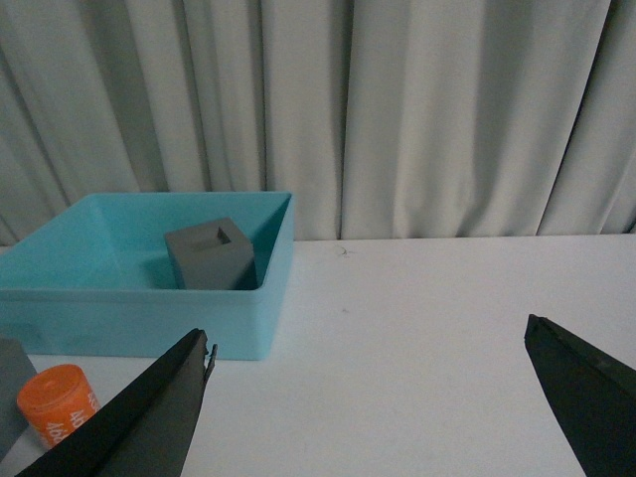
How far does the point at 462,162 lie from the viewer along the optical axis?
1.928 feet

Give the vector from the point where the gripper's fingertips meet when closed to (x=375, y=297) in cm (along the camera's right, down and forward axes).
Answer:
(6.9, 5.1, 43.4)

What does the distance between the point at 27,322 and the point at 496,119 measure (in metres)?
0.629

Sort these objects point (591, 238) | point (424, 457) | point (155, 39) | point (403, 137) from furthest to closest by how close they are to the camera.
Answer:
point (591, 238) > point (403, 137) > point (155, 39) > point (424, 457)

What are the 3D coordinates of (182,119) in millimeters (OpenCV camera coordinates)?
(-187, -170, 542)

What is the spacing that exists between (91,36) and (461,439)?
0.625 meters

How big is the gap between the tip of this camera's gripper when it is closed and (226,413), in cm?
33.6

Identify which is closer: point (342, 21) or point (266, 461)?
point (266, 461)

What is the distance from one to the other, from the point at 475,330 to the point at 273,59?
1.368ft

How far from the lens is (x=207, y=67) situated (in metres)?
0.501

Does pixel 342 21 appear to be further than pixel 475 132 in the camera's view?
No

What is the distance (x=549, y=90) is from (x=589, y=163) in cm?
13.8

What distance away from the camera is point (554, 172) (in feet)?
1.905

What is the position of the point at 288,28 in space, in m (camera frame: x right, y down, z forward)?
(-0.036, -0.261, 0.477)

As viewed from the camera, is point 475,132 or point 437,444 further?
point 475,132

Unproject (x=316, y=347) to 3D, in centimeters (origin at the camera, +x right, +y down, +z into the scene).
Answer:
(-0.2, 12.1, 46.0)

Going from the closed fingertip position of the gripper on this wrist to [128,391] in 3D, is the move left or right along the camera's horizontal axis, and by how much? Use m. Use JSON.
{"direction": "left", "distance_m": 0.045}

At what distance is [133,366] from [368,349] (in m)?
0.265

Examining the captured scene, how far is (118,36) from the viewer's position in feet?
1.649

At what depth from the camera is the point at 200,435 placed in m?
0.367

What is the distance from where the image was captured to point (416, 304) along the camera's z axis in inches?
20.50

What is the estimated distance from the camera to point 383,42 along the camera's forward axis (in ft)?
1.554

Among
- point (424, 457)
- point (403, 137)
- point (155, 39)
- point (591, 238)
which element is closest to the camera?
point (424, 457)

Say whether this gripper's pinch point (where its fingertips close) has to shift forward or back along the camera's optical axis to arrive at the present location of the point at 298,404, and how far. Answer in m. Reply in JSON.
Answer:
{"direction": "forward", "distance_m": 0.293}

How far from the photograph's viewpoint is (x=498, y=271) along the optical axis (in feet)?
1.900

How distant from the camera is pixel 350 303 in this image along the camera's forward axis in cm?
52.5

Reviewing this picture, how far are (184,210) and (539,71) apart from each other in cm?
52.1
